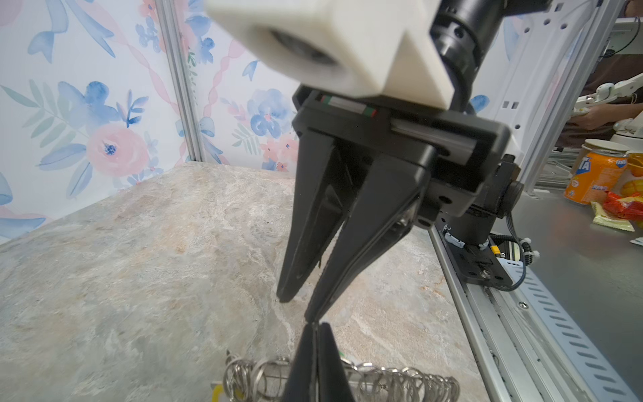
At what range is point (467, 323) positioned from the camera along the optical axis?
28.2 cm

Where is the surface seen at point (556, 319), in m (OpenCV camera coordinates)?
(0.306, 0.135, 0.285)

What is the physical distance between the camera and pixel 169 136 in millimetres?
701

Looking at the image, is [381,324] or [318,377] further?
[381,324]

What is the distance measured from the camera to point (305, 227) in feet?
0.354

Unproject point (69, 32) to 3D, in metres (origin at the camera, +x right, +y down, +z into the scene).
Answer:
(-0.490, -0.324, 0.448)

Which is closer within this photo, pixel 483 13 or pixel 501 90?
pixel 483 13

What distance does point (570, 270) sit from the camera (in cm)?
36.0

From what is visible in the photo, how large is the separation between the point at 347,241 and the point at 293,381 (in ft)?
0.168

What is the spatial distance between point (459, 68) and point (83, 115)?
0.696 m

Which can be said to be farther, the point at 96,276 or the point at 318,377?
the point at 96,276

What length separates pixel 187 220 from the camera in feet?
1.465

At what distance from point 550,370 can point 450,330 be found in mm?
93

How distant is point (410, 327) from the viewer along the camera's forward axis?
27.0cm

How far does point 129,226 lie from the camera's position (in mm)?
425

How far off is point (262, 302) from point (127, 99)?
617mm

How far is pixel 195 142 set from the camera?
77.7 centimetres
